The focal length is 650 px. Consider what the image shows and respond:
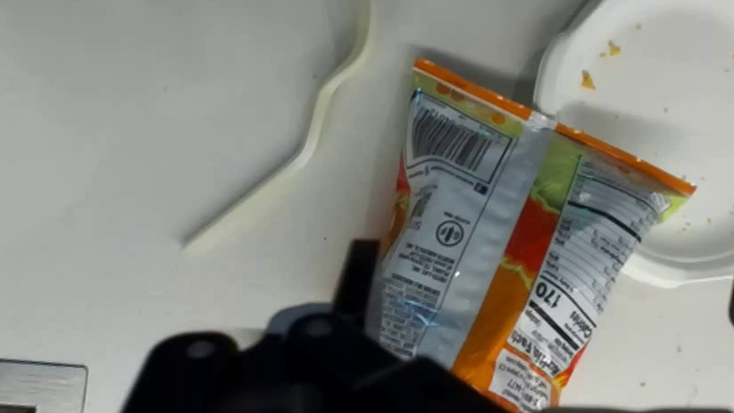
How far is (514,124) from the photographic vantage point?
26.3cm

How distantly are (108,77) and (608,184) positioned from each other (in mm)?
203

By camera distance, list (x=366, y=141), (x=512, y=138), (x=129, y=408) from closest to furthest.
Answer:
(x=129, y=408), (x=512, y=138), (x=366, y=141)

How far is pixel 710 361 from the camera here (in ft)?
0.96

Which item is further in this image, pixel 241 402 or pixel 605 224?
pixel 605 224

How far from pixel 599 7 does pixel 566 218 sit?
102 millimetres

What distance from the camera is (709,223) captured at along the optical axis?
0.29 metres

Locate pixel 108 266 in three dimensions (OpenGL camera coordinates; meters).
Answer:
(-0.103, -0.024, -0.277)

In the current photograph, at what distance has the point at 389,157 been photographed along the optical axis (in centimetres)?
28.1

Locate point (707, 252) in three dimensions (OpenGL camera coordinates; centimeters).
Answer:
(15.4, -2.1, -28.4)

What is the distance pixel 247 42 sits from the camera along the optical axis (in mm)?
277

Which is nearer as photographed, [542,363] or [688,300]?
[542,363]

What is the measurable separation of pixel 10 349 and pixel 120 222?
0.07 m

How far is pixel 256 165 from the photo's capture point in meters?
0.28

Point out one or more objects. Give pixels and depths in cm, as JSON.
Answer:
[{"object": "thin pale utensil", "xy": [315, 126], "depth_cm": 27.4}, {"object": "orange packet", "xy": [508, 248], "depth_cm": 22.4}, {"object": "white plate", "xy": [695, 24], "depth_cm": 28.7}]

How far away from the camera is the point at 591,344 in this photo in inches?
11.36

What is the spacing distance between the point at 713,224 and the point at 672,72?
0.07 m

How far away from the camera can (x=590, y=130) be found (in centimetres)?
28.6
